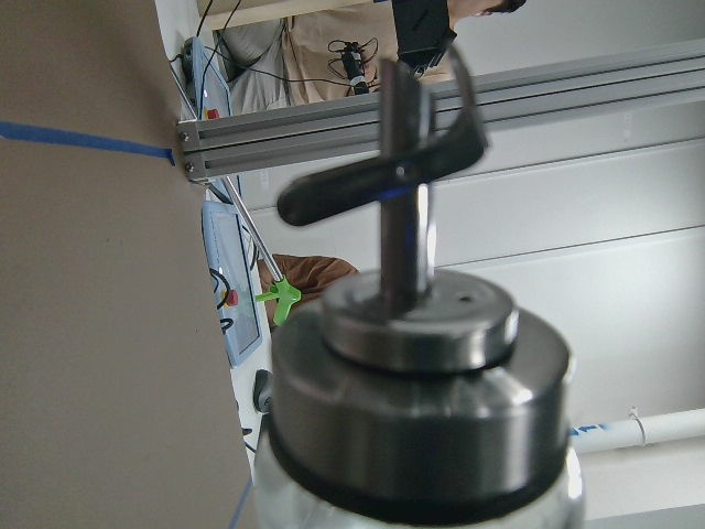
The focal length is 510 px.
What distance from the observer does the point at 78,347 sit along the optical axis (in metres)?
0.325

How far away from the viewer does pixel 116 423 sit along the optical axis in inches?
13.97

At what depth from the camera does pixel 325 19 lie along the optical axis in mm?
1570

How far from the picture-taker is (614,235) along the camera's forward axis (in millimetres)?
2474

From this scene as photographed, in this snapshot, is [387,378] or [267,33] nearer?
[387,378]

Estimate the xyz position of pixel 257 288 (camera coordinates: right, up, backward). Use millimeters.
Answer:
(-228, -60, -1200)

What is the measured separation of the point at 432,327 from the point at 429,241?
0.032 meters

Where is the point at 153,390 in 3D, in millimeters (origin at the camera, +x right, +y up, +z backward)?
(-163, -104, -416)

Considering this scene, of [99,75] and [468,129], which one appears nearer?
[468,129]

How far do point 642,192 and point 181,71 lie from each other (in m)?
2.270

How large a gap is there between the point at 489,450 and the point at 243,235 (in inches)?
42.10

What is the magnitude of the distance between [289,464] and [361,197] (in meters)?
0.086

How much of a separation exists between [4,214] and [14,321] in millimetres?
59

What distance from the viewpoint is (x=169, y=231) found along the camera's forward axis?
1.632 ft

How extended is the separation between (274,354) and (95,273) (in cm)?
23.6

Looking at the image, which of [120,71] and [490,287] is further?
[120,71]

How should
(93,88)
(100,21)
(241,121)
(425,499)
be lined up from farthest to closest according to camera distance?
(241,121) → (100,21) → (93,88) → (425,499)

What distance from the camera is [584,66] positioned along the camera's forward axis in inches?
21.06

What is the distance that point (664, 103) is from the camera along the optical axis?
0.547 meters

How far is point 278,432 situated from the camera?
6.50 inches

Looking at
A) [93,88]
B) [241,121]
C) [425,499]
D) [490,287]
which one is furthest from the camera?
[241,121]

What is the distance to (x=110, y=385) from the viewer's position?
1.163 feet

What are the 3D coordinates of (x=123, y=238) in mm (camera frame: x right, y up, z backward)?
(-183, 19, -406)
